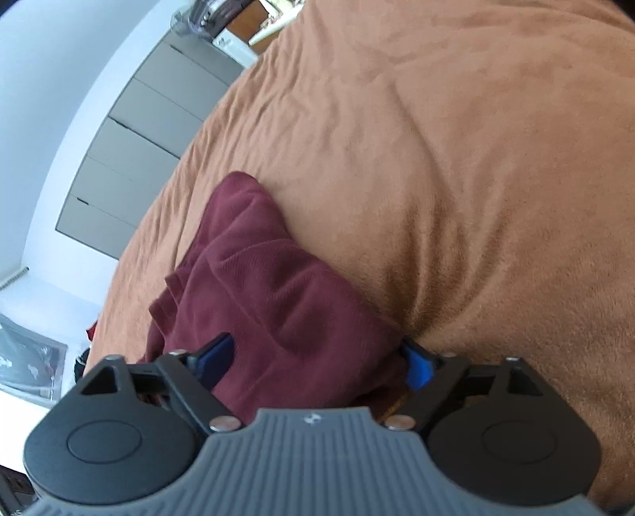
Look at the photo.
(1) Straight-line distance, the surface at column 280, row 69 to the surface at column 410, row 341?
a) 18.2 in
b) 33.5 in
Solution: a)
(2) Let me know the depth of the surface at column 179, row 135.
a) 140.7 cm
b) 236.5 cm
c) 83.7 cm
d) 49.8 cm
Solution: b)
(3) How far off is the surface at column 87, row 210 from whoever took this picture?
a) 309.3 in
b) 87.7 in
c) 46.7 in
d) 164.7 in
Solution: b)
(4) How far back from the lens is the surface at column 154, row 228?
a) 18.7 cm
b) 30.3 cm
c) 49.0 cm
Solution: c)
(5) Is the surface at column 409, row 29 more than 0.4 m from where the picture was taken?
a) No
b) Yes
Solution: a)
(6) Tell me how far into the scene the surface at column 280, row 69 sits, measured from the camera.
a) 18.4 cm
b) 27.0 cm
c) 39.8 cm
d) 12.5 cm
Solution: c)
